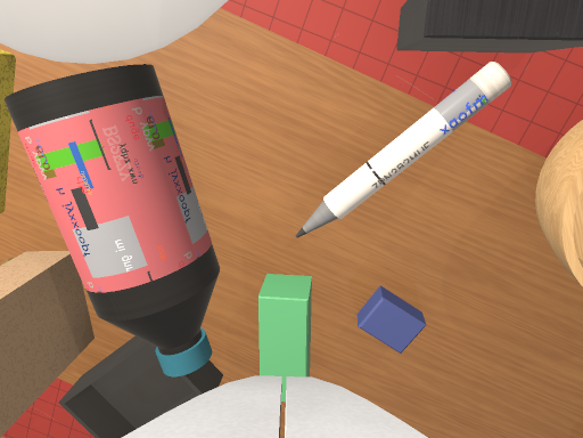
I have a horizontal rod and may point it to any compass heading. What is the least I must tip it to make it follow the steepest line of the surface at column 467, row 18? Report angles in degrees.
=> 0 deg
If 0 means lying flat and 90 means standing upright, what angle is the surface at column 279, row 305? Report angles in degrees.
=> 1 deg
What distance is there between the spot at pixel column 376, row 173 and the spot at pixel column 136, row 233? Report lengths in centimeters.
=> 12.4 cm
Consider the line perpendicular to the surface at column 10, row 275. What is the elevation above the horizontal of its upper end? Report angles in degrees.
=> 0 deg
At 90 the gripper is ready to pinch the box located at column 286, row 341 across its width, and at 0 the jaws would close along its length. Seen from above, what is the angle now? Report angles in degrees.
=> 89 deg
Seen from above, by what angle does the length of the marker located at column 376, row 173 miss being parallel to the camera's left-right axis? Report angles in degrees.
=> 42 deg
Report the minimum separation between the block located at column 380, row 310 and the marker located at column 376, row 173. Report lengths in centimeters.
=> 5.1 cm
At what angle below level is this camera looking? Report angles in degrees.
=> 71 deg
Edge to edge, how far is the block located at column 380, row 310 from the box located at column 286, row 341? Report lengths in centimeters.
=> 2.9 cm
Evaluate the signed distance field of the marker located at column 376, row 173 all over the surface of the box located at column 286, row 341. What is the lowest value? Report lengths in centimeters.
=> 2.8 cm
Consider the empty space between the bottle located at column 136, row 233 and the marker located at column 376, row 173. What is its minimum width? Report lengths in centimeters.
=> 4.7 cm
